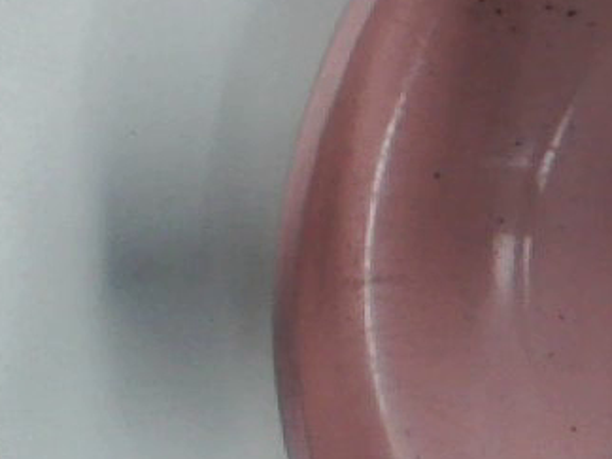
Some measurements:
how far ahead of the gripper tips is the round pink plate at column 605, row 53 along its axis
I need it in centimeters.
The round pink plate at column 605, row 53: 3.9 cm.
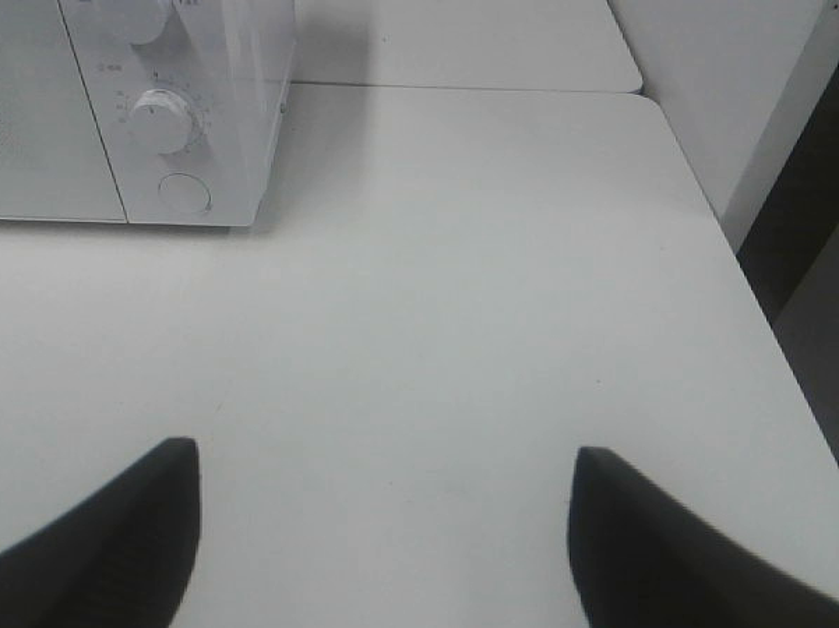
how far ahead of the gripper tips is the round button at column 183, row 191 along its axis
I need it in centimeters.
The round button at column 183, row 191: 37.4 cm.
